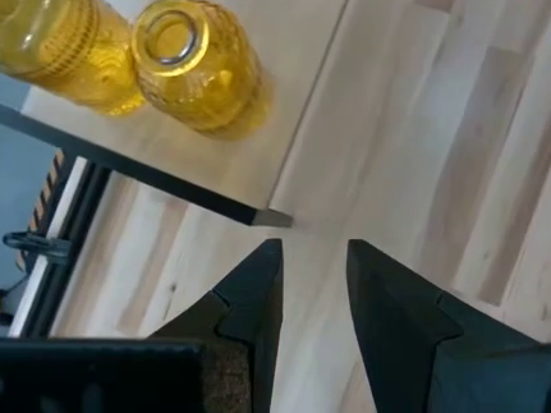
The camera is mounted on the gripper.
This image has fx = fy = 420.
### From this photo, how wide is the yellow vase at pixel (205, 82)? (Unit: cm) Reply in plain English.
To fit around the yellow vase at pixel (205, 82), the fingers should spread 5.7 centimetres.

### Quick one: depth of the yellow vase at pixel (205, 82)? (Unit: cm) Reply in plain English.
In camera coordinates, the yellow vase at pixel (205, 82) has a depth of 19.3 centimetres.

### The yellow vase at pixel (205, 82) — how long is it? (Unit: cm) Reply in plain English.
End to end, the yellow vase at pixel (205, 82) spans about 8.7 centimetres.

